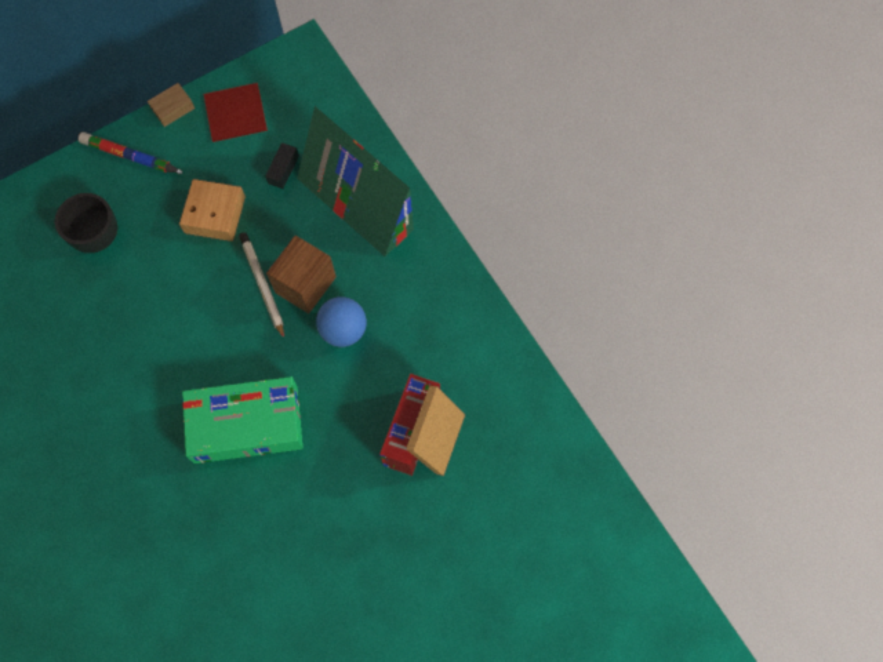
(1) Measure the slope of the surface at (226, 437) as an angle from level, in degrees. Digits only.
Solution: 0
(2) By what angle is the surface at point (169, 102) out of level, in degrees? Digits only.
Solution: 1
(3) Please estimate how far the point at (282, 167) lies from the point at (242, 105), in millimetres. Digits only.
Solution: 116
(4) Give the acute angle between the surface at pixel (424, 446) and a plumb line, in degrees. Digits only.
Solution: 24
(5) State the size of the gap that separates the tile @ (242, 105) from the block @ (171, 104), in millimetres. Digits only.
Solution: 15
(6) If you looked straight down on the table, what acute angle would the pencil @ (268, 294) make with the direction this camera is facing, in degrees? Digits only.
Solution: 21
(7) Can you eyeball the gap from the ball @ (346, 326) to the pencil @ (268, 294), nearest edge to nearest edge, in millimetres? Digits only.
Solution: 45
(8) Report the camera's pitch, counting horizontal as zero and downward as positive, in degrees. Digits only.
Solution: 70
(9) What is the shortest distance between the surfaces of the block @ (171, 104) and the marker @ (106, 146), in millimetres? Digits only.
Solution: 46
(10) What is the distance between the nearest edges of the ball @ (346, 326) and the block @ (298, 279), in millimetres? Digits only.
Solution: 18
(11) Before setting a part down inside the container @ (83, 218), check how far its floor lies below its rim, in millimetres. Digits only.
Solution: 30
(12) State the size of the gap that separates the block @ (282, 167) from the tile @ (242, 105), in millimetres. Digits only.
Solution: 37
